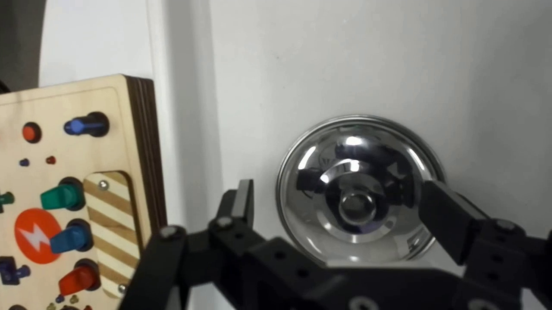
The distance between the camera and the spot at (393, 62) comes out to 167 millimeters.
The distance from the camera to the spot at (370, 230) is 183 millimeters.
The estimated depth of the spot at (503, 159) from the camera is 161 millimeters.
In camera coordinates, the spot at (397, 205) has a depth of 177 millimeters.
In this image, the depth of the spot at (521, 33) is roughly 150 millimeters.
